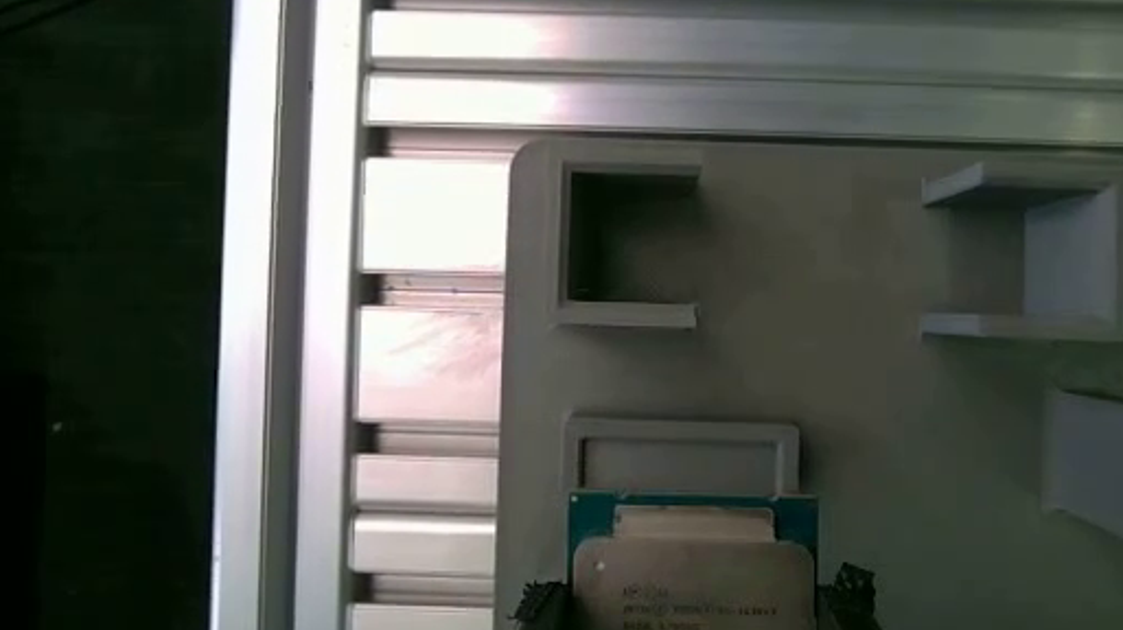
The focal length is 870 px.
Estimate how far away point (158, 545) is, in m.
1.061
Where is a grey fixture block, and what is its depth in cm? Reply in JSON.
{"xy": [1058, 215], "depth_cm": 20.8}
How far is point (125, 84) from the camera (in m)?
1.083
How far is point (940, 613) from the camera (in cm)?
22.4
